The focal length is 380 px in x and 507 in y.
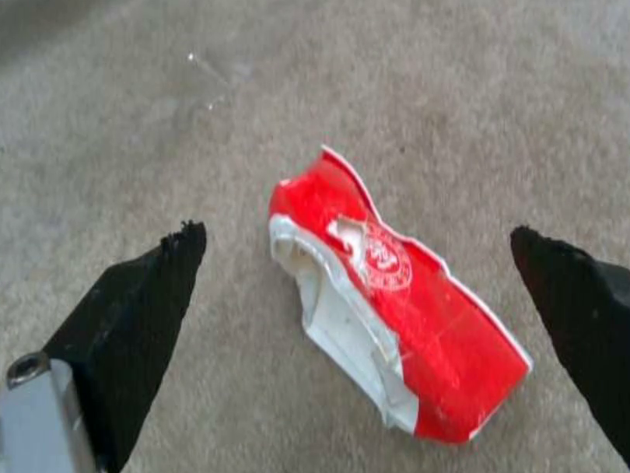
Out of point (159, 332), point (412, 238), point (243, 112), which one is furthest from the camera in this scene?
point (243, 112)

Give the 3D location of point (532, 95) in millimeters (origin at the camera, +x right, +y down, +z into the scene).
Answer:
(189, -92, 319)

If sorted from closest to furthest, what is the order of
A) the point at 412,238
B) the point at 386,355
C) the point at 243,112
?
the point at 386,355
the point at 412,238
the point at 243,112

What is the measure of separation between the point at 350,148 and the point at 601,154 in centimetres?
19.8

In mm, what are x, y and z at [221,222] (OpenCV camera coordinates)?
(-65, -7, 264)

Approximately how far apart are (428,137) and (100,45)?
0.31 meters

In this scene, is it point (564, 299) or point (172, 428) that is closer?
point (564, 299)

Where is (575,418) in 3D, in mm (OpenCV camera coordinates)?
(142, 74, 198)

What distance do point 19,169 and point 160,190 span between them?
11.1 cm

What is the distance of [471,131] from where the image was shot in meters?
0.30

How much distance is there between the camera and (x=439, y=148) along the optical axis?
0.29 metres

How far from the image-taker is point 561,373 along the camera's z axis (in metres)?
0.21

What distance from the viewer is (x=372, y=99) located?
320 millimetres

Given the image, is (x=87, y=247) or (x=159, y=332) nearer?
(x=159, y=332)

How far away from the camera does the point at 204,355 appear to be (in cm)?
22.0

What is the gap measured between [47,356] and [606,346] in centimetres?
11.9

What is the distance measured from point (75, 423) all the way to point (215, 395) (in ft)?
0.48

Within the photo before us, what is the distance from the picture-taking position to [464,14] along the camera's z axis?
37.7 cm

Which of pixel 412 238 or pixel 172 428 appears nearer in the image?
pixel 172 428

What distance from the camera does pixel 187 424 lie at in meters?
0.20

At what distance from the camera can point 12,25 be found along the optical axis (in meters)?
0.38

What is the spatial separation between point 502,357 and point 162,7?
0.39 metres

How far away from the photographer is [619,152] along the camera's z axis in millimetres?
286
